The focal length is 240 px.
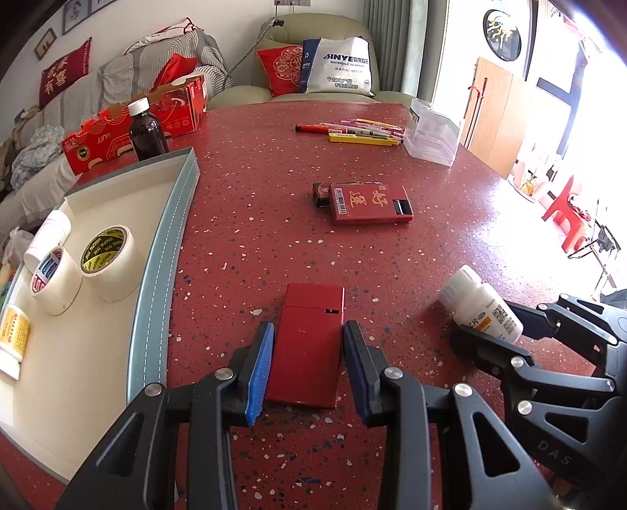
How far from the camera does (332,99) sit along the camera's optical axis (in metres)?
0.801

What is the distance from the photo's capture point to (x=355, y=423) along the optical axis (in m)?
0.098

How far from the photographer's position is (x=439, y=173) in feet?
0.849

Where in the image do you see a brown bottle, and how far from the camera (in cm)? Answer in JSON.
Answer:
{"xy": [147, 132], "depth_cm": 19.5}

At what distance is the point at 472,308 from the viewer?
10.9 cm

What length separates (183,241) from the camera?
17.1 centimetres

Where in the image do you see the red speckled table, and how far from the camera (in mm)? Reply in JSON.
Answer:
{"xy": [243, 235], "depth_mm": 175}

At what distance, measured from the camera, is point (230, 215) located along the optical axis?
0.191 meters

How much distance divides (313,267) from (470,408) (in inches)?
4.86

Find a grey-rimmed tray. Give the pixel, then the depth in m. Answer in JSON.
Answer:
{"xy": [165, 251], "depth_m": 0.134}

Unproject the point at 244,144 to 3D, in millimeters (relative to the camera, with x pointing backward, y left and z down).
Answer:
(-287, 84, -167)

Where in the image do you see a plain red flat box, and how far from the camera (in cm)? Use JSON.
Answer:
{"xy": [310, 345], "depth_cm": 11.3}

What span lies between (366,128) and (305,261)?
0.931ft

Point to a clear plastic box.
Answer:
[431,133]

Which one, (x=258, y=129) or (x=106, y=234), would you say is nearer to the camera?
(x=106, y=234)

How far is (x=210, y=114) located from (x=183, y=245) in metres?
0.413

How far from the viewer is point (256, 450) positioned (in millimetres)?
88

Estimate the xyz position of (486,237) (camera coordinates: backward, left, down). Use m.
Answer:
(-0.186, -0.175, -0.030)

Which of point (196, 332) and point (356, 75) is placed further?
point (356, 75)

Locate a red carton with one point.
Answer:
(118, 130)

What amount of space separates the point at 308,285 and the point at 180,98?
386 millimetres

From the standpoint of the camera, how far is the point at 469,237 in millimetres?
184
